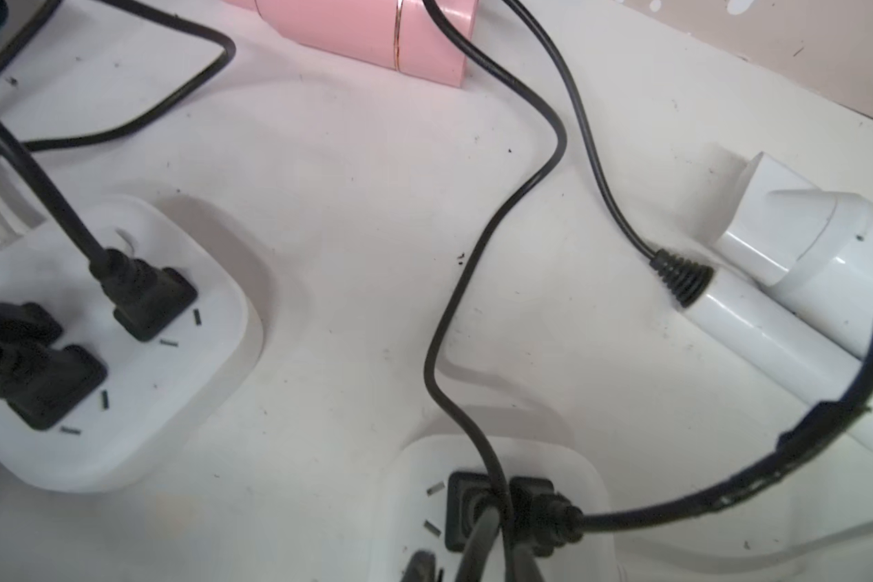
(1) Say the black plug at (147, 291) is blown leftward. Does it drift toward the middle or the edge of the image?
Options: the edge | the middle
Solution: the edge
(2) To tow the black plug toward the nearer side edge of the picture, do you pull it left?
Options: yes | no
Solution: yes
